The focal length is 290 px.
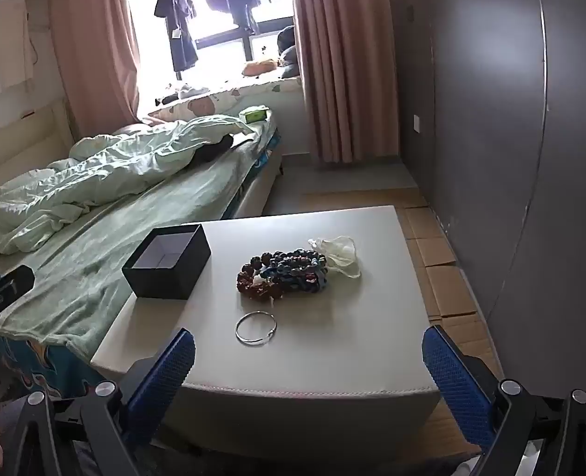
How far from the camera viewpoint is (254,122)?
1.478m

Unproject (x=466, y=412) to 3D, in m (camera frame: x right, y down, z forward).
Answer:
(0.052, 0.052, 0.062)

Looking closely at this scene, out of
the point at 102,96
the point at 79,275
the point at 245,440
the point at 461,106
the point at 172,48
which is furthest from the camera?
the point at 172,48

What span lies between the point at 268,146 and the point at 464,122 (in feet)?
3.336

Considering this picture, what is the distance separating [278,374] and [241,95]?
192.7cm

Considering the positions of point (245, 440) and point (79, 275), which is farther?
point (79, 275)

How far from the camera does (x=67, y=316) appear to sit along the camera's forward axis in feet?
1.278

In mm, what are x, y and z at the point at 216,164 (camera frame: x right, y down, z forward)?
(-263, -252, 935)

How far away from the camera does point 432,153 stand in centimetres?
119.2

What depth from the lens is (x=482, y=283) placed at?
2.477 ft

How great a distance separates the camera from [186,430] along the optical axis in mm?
395

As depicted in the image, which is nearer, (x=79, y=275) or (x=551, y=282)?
(x=551, y=282)

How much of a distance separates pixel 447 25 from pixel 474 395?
114.5 cm

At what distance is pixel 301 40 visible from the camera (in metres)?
1.421

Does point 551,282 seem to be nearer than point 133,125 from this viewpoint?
Yes

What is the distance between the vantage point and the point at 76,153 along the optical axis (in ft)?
4.458

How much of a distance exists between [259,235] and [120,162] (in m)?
0.790

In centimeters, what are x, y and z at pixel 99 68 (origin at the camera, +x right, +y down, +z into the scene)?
(-152.7, -133.1, 155.3)

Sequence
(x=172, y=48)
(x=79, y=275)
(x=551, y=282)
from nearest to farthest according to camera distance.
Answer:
(x=551, y=282) → (x=79, y=275) → (x=172, y=48)

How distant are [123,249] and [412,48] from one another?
1.512 meters

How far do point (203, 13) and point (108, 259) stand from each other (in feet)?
9.031

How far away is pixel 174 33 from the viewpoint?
175.9 cm

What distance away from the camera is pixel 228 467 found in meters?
0.499
